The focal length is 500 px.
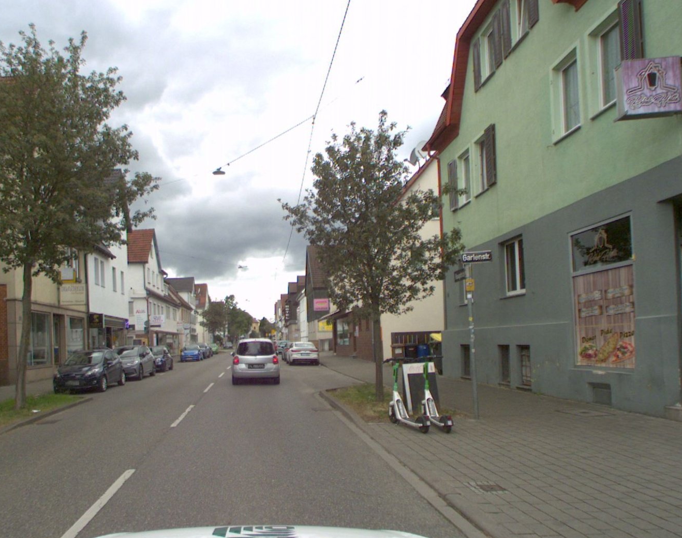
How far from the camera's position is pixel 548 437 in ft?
24.7

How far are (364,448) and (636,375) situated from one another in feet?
17.1

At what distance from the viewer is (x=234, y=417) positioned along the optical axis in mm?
9560

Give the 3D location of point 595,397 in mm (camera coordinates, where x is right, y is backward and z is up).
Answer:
(4752, -10522, -2512)

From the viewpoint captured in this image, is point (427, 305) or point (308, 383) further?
point (427, 305)

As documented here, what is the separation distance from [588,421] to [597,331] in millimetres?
2489

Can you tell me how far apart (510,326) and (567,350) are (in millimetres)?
2340

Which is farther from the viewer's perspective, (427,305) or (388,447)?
(427,305)

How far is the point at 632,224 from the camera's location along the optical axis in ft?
32.2

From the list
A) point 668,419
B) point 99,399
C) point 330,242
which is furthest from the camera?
point 99,399

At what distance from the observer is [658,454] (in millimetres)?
6553

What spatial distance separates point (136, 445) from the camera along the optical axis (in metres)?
6.82

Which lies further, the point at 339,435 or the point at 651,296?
the point at 651,296

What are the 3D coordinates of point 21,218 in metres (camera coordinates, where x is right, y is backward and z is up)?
(-6.93, -10.04, 1.14)

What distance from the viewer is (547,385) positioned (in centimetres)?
1190

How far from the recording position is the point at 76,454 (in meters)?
6.32

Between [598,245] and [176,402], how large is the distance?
1031 cm

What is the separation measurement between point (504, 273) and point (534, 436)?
7.30 meters

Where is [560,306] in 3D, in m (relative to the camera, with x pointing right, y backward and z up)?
(4.49, -11.69, -0.86)

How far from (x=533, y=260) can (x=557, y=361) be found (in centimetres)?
246

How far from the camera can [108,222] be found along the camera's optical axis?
1253 cm

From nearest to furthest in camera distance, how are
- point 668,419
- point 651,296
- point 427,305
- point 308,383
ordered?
point 668,419 < point 651,296 < point 308,383 < point 427,305

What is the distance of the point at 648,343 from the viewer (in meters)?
9.23
